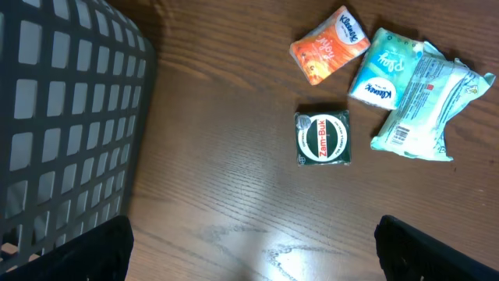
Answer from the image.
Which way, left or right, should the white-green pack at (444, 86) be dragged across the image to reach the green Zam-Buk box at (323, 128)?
Left.
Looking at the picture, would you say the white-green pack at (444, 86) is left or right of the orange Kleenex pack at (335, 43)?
Right.
